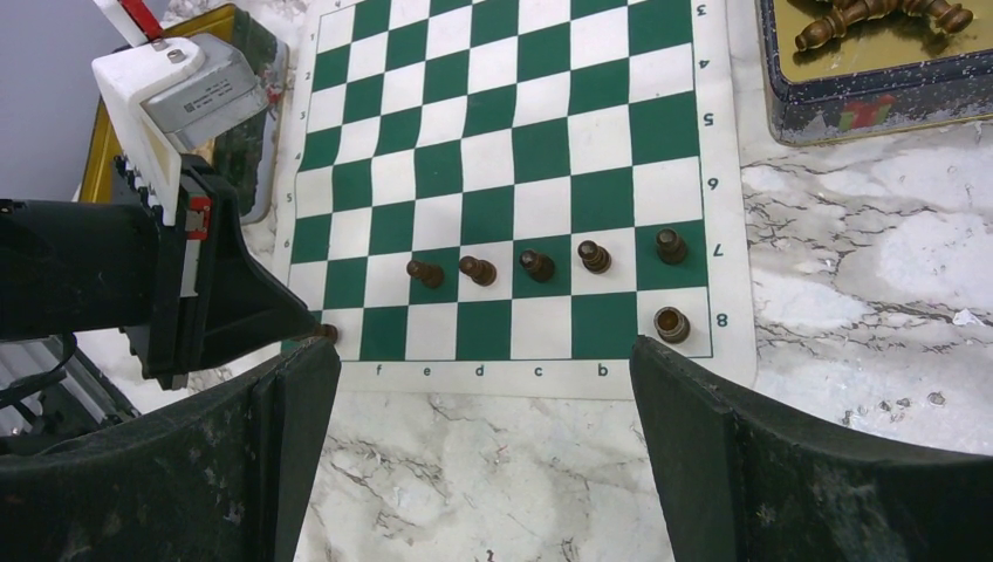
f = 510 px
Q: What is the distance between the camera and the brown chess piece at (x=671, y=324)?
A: The brown chess piece at (x=671, y=324) sits about 25.5 centimeters away.
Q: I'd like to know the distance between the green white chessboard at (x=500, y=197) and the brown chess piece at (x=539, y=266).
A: Roughly 6.2 centimeters.
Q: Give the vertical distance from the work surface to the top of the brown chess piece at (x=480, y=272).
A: It reaches 1.9 centimeters.
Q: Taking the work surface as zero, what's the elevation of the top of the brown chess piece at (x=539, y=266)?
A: Its top is 2.6 centimeters up.
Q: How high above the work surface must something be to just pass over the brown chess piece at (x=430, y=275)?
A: It reaches 2.5 centimeters.
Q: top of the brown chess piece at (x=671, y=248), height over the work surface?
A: Its top is 2.7 centimeters up.
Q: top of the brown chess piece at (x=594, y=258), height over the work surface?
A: It reaches 2.5 centimeters.
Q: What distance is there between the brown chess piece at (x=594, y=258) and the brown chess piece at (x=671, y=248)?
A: Straight line: 4.0 centimeters.
